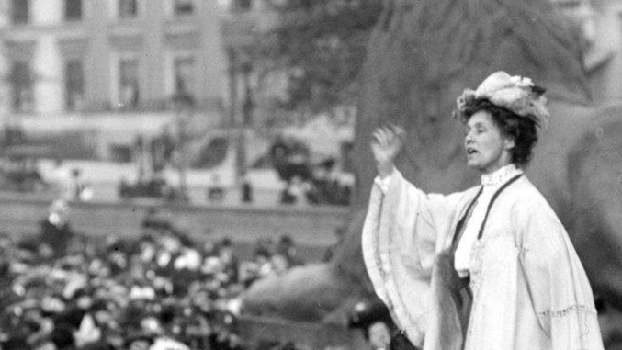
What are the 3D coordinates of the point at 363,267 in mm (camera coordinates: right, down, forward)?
(389, 689, 13783)

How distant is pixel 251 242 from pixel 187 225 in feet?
4.63

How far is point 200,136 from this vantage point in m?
43.4

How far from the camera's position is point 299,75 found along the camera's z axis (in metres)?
35.3

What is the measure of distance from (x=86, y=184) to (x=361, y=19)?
654cm

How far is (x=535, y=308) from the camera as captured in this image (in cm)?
627

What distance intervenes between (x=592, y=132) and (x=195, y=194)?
25.0 m

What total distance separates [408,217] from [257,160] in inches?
1306

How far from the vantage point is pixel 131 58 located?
46986 millimetres

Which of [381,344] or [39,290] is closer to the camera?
[381,344]

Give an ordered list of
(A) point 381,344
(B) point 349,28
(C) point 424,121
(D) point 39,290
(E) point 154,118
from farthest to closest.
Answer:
1. (E) point 154,118
2. (B) point 349,28
3. (D) point 39,290
4. (C) point 424,121
5. (A) point 381,344

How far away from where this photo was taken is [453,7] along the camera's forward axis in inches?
527

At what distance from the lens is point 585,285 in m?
6.33

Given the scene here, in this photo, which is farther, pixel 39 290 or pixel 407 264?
pixel 39 290

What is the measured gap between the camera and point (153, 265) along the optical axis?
67.8 ft

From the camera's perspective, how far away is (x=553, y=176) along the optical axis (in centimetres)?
1131

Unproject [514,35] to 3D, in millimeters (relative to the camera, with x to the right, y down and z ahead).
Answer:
(1407, -968, 12897)

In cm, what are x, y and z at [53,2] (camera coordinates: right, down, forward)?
(-638, -429, 4595)

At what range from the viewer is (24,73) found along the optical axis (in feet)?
157

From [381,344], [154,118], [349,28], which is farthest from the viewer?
[154,118]

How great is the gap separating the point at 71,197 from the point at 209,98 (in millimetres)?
13745

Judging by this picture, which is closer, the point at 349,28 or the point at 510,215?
the point at 510,215

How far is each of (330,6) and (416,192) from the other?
2601 centimetres
